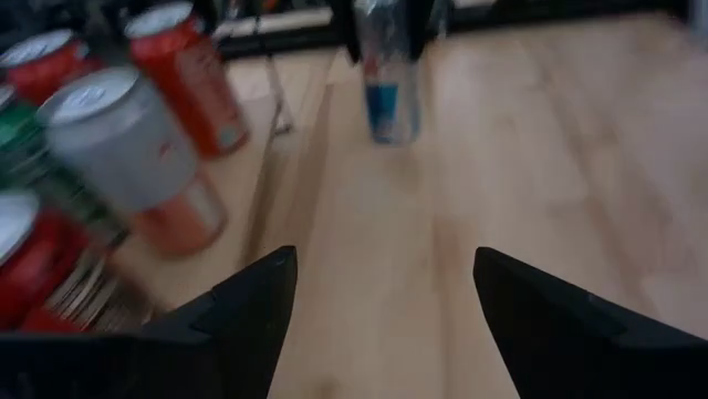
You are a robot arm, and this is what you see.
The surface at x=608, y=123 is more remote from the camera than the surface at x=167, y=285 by 11.8 centimeters.
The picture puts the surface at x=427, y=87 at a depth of 46.7 centimeters.
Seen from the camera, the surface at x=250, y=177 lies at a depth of 32.2 centimeters.
